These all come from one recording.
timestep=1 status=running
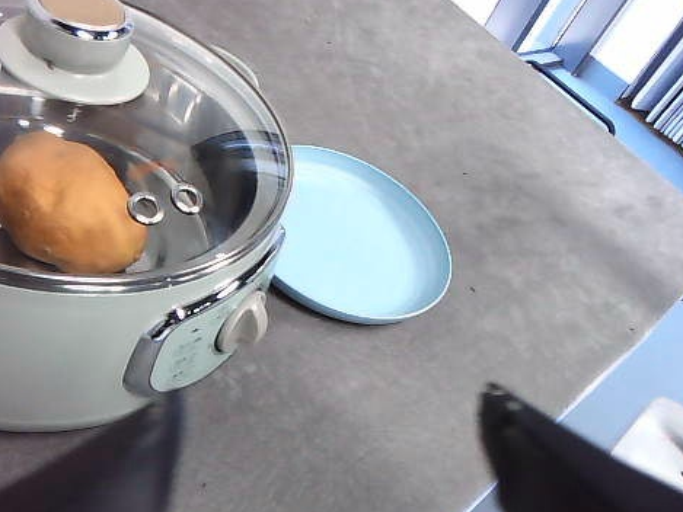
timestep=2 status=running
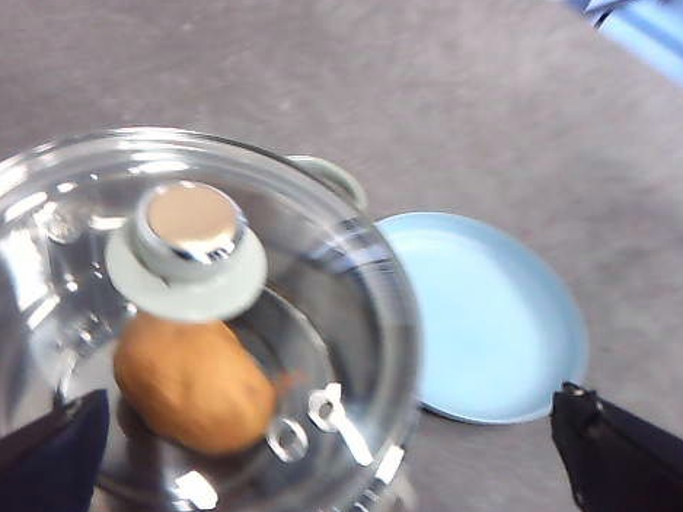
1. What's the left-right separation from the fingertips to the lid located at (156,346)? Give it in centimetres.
Left 9.3 cm.
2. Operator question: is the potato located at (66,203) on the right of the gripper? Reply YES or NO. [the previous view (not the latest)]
NO.
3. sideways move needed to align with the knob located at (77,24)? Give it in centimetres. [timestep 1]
Left 11.3 cm.
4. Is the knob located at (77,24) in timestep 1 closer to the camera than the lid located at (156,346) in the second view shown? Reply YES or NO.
YES.
